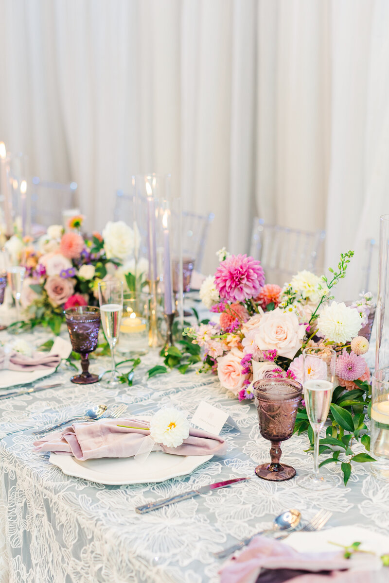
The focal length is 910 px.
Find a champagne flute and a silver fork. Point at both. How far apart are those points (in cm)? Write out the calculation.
Champagne flute: at (318, 405), depth ≈ 136.4 cm
Silver fork: at (309, 525), depth ≈ 128.6 cm
Offset in the image plane ≈ 16.1 cm
Depth offset = 136.4 - 128.6 = 7.8 cm
Total distance = √(offset in the image plane² + depth offset²) = √(16.1² + 7.8²) = 17.9 cm
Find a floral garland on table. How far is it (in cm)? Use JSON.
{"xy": [283, 338], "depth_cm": 162.8}
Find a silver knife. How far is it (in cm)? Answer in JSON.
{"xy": [186, 495], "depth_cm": 137.1}
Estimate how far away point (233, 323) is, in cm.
179.6
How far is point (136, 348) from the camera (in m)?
2.106
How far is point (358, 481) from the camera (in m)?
1.415
